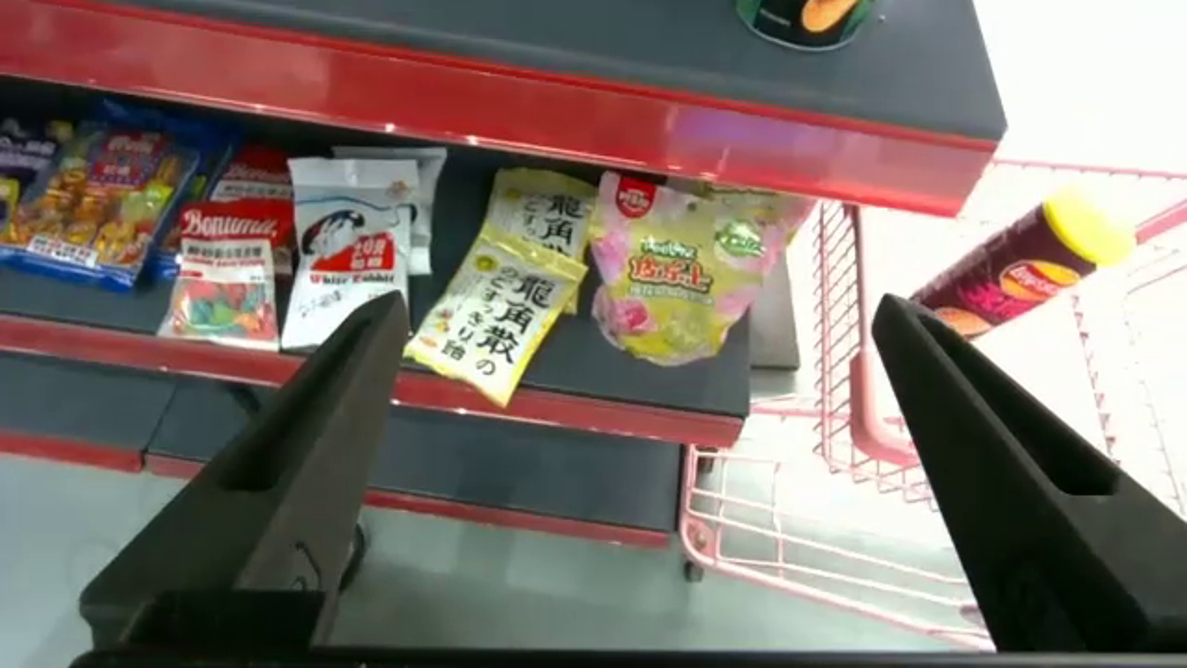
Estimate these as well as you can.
The picture puts the yellow-green sweet packet at a depth of 670 millimeters.
For the yellow-green sweet packet, the width is 123 millimeters.
The depth of the yellow lid is 430 millimeters.
Along the camera's viewing axis, the pale pink-and-green pouch is 583 millimeters out.
